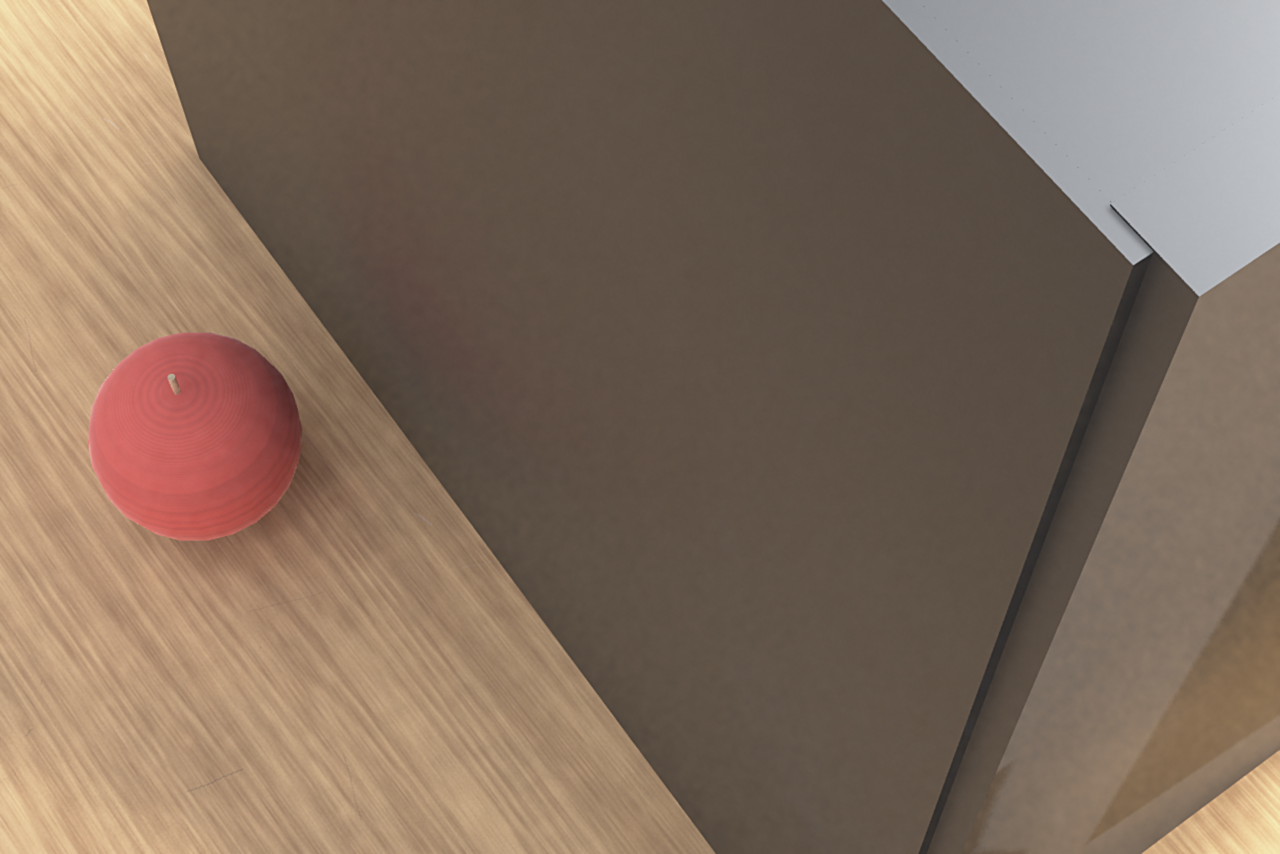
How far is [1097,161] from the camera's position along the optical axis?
11.61 inches

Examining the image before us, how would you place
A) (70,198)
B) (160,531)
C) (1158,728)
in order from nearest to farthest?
(1158,728)
(160,531)
(70,198)

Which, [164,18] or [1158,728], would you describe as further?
[164,18]

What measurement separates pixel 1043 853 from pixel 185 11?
15.20 inches

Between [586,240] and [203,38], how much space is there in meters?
0.292

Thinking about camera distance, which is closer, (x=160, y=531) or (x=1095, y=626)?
(x=1095, y=626)

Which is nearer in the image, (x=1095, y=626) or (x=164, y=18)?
(x=1095, y=626)

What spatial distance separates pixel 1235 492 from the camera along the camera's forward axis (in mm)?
391

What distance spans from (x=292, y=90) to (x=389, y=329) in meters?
0.101

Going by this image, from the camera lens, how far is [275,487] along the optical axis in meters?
0.769

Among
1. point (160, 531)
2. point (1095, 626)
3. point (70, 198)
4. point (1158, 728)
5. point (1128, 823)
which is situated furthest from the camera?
point (70, 198)

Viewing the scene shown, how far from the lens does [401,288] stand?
68.2cm

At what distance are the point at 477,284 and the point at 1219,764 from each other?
27.9cm

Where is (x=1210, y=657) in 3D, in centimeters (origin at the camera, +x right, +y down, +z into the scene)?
(13.2, 5.3, 51.5)

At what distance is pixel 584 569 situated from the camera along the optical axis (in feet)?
2.224

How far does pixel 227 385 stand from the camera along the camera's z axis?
2.476 feet

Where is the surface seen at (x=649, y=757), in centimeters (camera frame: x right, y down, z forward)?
(0.3, 11.2, 75.3)

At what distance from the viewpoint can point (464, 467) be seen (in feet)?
2.471

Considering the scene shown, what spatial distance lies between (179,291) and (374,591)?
0.484 feet

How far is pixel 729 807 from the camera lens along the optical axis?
687mm

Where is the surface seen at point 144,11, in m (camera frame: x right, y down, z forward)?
(-0.202, -0.169, 0.906)

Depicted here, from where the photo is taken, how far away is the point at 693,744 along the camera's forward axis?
0.681 m

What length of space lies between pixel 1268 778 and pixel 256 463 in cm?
36.0
